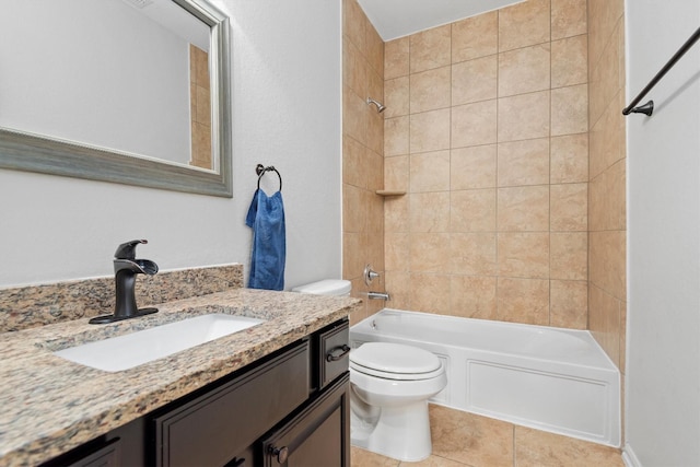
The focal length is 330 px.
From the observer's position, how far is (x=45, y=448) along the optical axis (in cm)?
33

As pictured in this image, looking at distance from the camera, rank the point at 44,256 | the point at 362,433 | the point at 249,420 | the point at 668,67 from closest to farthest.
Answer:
the point at 249,420, the point at 44,256, the point at 668,67, the point at 362,433

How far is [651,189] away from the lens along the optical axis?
125 centimetres

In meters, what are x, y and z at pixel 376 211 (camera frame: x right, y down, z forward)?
(0.22, -0.18, 2.68)

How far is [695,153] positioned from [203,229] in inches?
61.1

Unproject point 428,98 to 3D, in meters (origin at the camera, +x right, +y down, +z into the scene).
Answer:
(0.64, -1.10, 2.69)

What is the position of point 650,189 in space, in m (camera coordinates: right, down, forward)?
(1.15, -0.17, 1.26)

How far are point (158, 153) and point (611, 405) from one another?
2258mm

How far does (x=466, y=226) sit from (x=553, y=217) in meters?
0.59

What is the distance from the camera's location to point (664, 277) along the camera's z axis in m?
1.13

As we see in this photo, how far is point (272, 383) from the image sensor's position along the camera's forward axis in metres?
0.69

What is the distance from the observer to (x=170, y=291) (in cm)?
101

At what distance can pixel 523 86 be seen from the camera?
238cm

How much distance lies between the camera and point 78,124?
0.84 meters

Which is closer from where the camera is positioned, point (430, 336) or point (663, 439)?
point (663, 439)

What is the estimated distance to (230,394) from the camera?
1.91 feet

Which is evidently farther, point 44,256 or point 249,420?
point 44,256

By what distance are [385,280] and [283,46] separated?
1.91 metres

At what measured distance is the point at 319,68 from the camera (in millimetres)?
1889

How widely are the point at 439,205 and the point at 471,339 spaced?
41.3 inches

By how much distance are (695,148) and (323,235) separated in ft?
5.01

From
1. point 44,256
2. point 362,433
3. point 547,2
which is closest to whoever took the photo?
point 44,256

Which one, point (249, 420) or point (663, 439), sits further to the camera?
point (663, 439)
